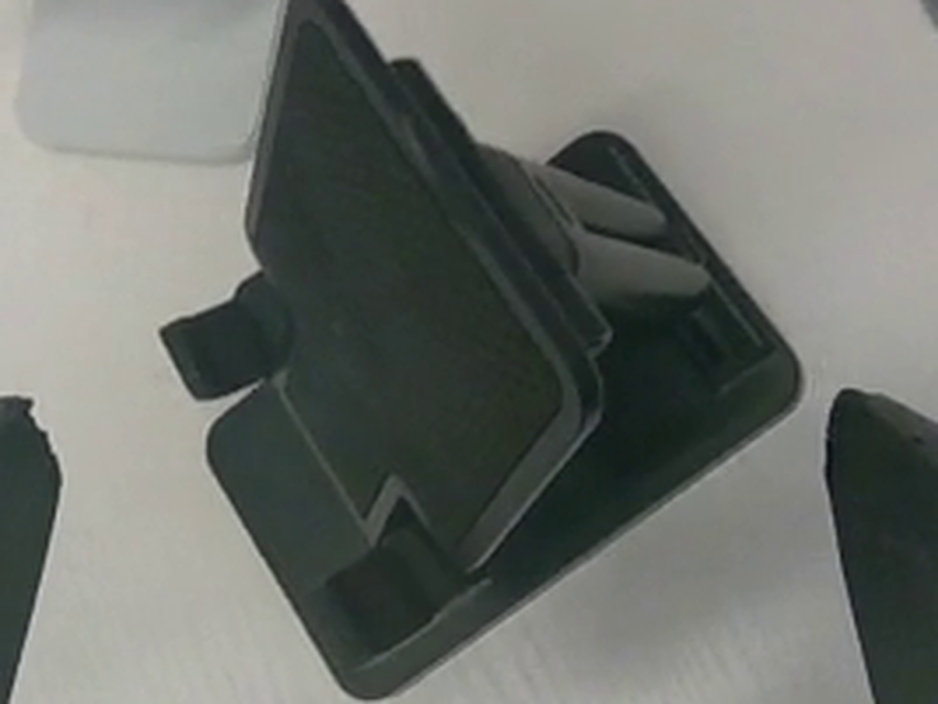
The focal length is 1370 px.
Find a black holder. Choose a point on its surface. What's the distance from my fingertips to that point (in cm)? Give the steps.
Where the fingertips would meet: pixel (439, 429), depth ≈ 14.9 cm
Black holder: pixel (491, 352), depth ≈ 17.4 cm
Ahead = object depth - fingertip depth = 17.4 - 14.9 = 2.5 cm
Right of the fingertips ≈ 0.6 cm
Down from the fingertips ≈ -0.7 cm
Straight-line distance = √(ahead² + right² + down²) = √(2.5² + 0.6² + (-0.7)²) = 2.7 cm
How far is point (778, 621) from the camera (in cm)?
26.3
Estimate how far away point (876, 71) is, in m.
0.28
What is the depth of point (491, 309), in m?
0.17
